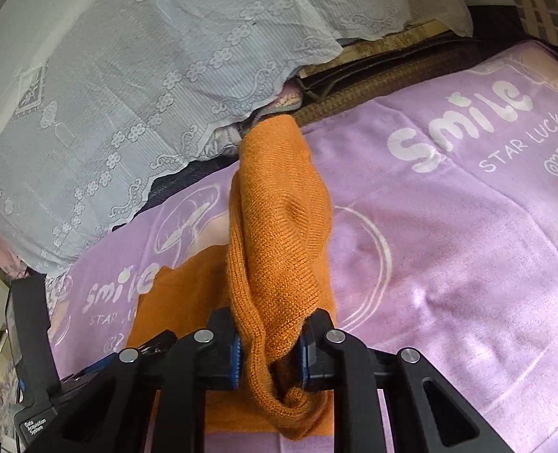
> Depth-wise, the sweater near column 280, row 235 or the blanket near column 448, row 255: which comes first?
sweater
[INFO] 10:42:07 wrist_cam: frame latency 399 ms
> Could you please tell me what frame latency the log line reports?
399 ms
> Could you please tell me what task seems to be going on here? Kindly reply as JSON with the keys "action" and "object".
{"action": "gripping and lifting or folding", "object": "knitted garment or cloth"}
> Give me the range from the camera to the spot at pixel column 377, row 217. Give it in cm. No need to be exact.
21
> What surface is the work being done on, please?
A purple printed sheet, possibly on a bed
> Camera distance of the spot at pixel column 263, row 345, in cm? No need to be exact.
8
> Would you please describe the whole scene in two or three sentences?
A black gripper is holding up part of an orange knitted item, while the rest of it lies on a purple sheet printed with white lettering. Behind it, a pale cloth with a lacy floral pattern covers something at the back. Some folded brown and dark fabrics show beneath that cloth.
